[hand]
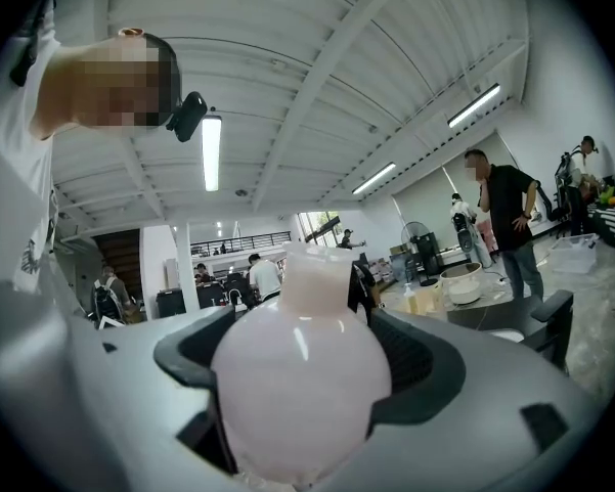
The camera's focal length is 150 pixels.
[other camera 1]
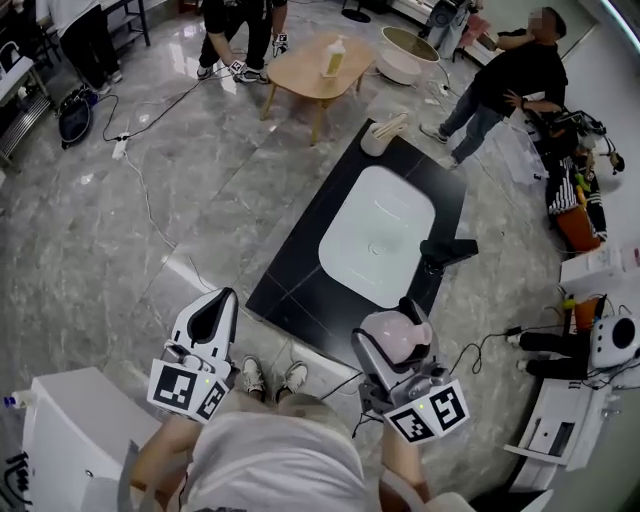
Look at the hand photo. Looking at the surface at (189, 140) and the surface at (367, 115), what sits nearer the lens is the surface at (189, 140).
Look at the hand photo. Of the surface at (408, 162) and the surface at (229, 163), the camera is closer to the surface at (229, 163).
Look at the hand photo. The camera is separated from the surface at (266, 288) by 7.5 feet.
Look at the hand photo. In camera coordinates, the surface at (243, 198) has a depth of 9.8 feet.
